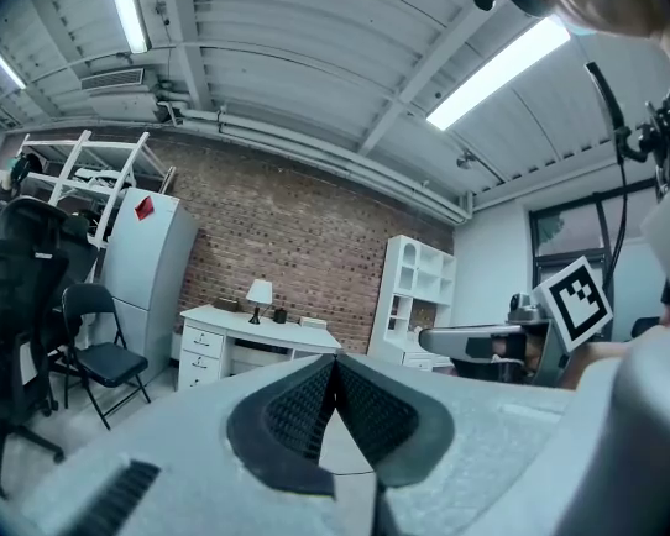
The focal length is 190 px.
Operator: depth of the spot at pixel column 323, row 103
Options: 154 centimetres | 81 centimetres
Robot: 154 centimetres
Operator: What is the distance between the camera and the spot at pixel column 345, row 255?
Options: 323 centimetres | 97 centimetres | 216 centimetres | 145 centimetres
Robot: 216 centimetres
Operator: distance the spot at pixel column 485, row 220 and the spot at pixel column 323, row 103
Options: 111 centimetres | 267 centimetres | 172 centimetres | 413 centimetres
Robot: 267 centimetres
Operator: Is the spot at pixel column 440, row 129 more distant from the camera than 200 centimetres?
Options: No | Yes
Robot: No
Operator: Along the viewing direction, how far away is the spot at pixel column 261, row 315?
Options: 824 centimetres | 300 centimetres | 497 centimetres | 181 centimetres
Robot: 181 centimetres
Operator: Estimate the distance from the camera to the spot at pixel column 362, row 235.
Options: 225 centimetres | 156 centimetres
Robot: 225 centimetres
